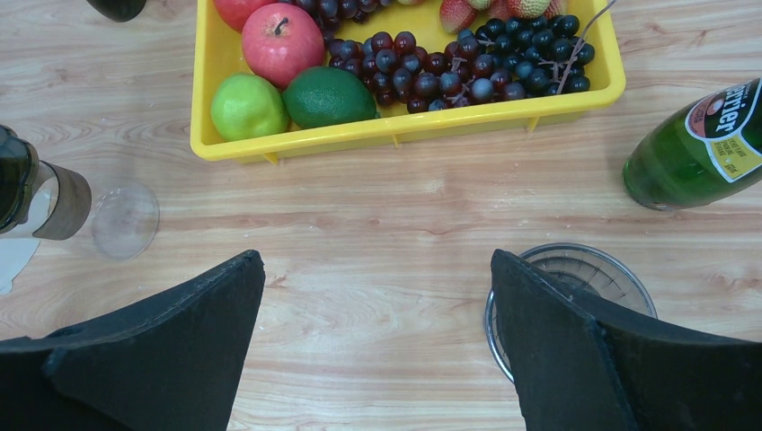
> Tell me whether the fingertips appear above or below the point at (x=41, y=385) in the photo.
In the photo, the fingertips are above the point at (x=41, y=385).
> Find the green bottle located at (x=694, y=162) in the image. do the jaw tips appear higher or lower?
The jaw tips are lower in the image.
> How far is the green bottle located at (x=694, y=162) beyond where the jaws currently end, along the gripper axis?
0.103 metres forward.
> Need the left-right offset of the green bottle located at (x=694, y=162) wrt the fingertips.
Something like 0.212 metres right.
